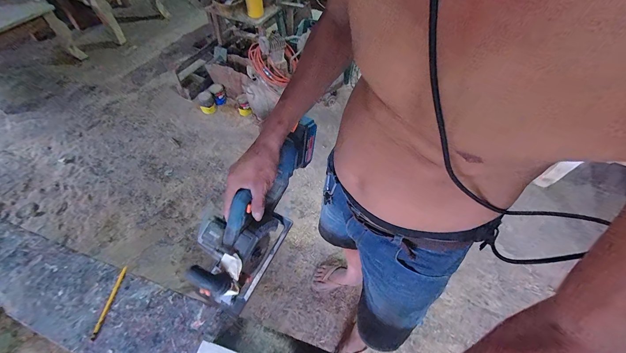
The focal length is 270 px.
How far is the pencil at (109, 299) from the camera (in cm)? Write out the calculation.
Opposite edges: (126, 266), (91, 340)
Physical span across the view ≈ 19.6 cm
Span in pixels = √((126 - 91)² + (340 - 266)²) = 82 px
Depth = focal length · physical span / span in pixels = 270 · 19.6 / 82 = 64.5 cm
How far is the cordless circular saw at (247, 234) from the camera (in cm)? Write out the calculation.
Opposite edges: (311, 117), (205, 295)
Physical span across the view ≈ 43.7 cm
Span in pixels = √((311 - 205)² + (295 - 117)²) = 207 px
Depth = focal length · physical span / span in pixels = 270 · 43.7 / 207 = 57.0 cm
